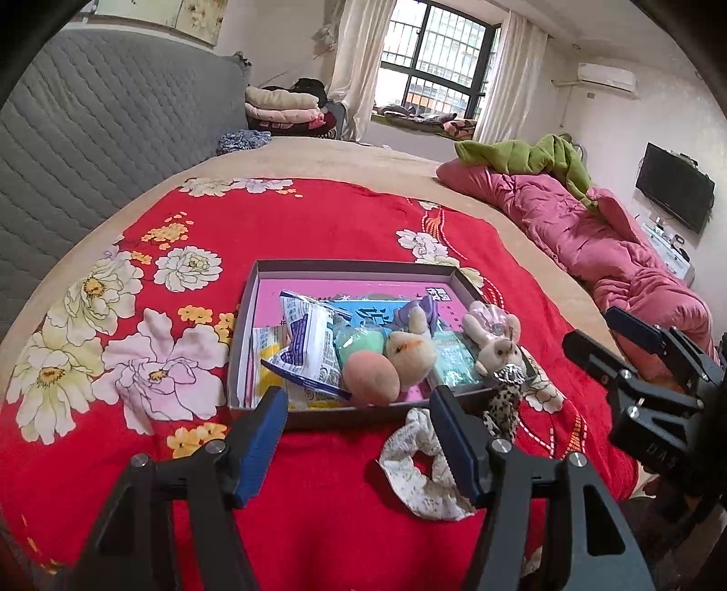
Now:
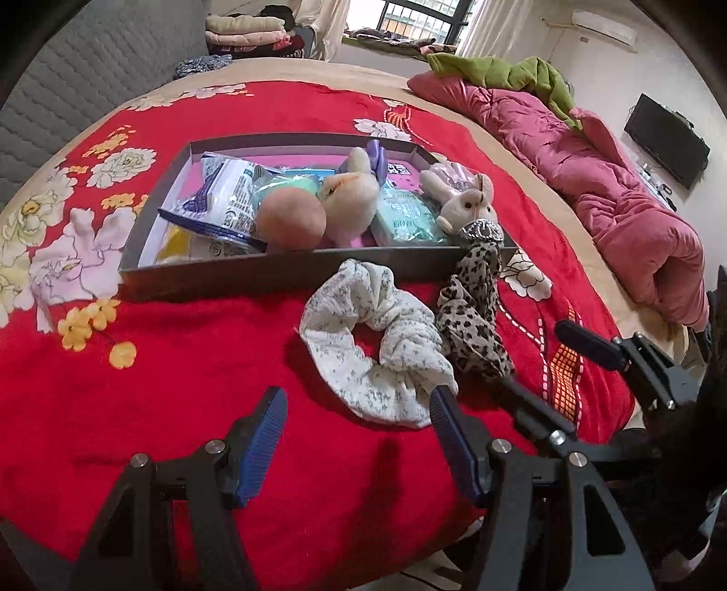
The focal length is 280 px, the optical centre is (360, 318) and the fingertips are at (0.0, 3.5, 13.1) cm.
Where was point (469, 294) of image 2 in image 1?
[496, 426]
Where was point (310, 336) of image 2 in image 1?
[386, 465]
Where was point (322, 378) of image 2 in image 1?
[395, 493]
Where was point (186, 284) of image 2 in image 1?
[288, 424]
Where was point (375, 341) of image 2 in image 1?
[428, 463]
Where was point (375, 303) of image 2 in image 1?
[430, 439]
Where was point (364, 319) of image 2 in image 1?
[421, 448]
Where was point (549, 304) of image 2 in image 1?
[560, 415]
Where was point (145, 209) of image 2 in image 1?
[234, 343]
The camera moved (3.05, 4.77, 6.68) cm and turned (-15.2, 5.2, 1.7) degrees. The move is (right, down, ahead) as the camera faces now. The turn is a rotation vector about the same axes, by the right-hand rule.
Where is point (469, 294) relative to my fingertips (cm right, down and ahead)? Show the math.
In image 1: (496, 426)
Lens distortion: too large to triangulate
Estimated depth ≈ 17.3 cm
Right of the camera ≈ 7.1 cm
Down from the camera ≈ -1.5 cm
Offset = (right, down, depth) − fingertips = (7.1, -1.5, 17.3) − (0.0, 3.5, 13.1) = (7.1, -5.0, 4.2) cm
Would the fingertips close on that exact spot? no
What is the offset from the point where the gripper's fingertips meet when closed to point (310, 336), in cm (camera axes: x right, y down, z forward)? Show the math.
In image 1: (386, 465)
Lens distortion: too large to triangulate
Estimated depth ≈ 14.6 cm
Right of the camera = (x − centre x) × depth / focal length = (310 − 360) × 14.6 / 280 = -2.6 cm
Down from the camera = (y − centre y) × depth / focal length = (336 − 318) × 14.6 / 280 = 0.9 cm
Offset = (right, down, depth) − fingertips = (-2.6, 0.9, 14.6) − (0.0, 3.5, 13.1) = (-2.6, -2.6, 1.5) cm
Would the fingertips close on that exact spot? no
